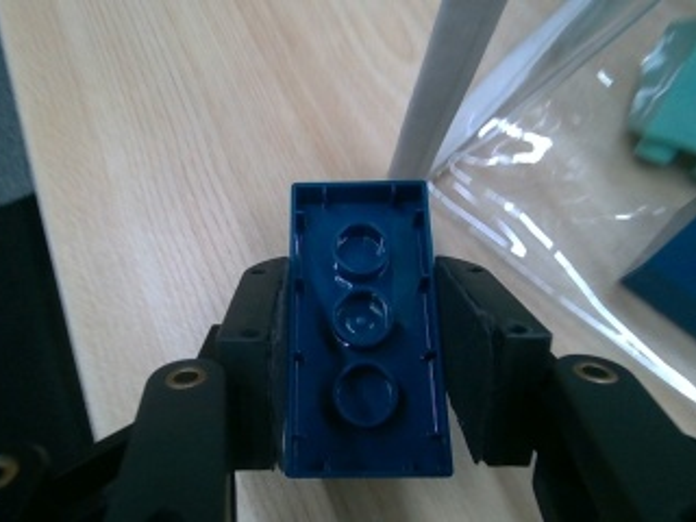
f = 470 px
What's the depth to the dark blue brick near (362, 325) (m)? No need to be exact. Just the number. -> 0.09
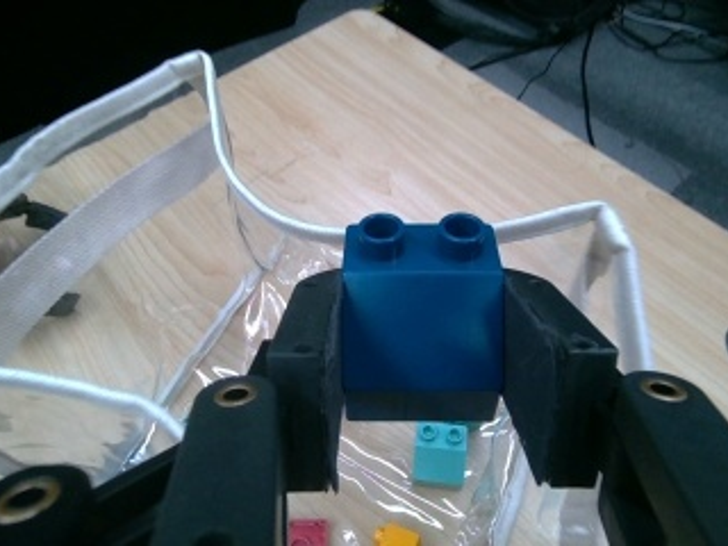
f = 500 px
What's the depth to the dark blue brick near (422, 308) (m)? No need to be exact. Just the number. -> 0.10
